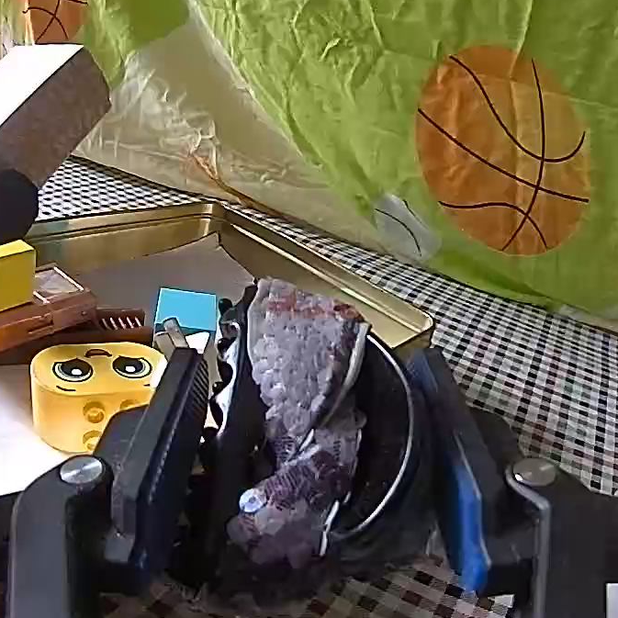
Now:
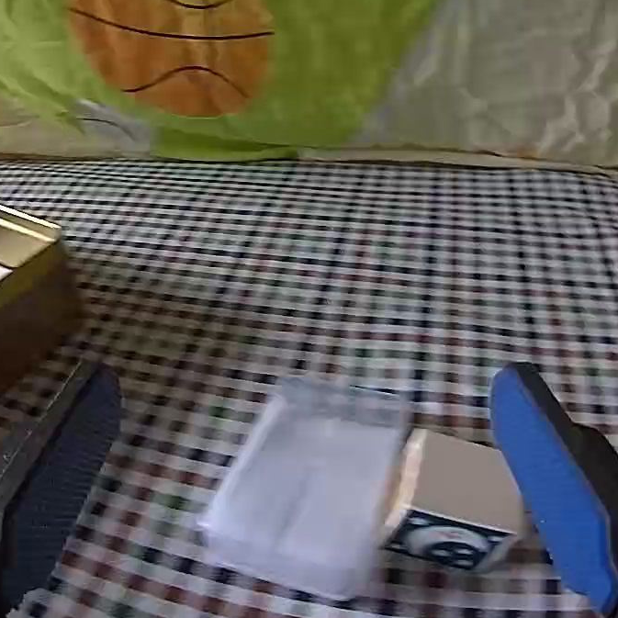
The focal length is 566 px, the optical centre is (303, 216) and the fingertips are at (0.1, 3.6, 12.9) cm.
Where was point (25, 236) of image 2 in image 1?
[388, 318]
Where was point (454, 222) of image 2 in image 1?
out of view
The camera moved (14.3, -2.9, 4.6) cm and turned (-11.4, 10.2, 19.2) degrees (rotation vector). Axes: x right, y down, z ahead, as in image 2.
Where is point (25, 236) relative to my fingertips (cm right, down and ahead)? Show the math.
In image 1: (388, 318)
Lens distortion: too large to triangulate
Estimated depth ≈ 29.2 cm
Right of the camera ≈ -15.7 cm
Down from the camera ≈ 1.1 cm
From the fingertips = (right, down, depth) - fingertips = (-15.7, 1.1, 29.2) - (0.1, 3.6, 12.9) = (-15.8, -2.5, 16.3) cm
Between the fingers? no
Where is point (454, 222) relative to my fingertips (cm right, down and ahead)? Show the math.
In image 1: out of view, so can't triangulate
Estimated depth ≈ 35.7 cm
Right of the camera ≈ 9.7 cm
Down from the camera ≈ 0.4 cm
From the fingertips = (right, down, depth) - fingertips = (9.7, 0.4, 35.7) - (0.1, 3.6, 12.9) = (9.6, -3.2, 22.8) cm
Between the fingers? no
